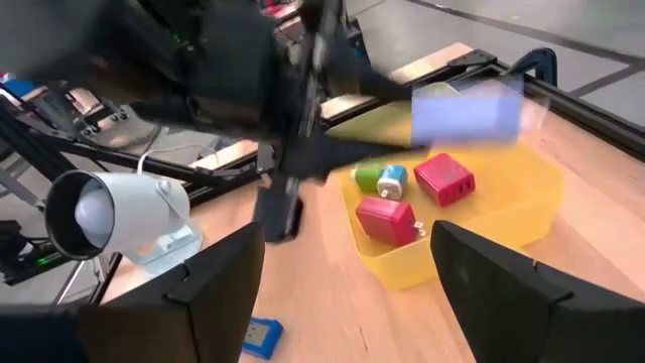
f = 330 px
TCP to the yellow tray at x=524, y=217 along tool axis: 6 inches.
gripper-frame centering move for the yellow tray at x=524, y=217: Right 6 inches, then down 3 inches.
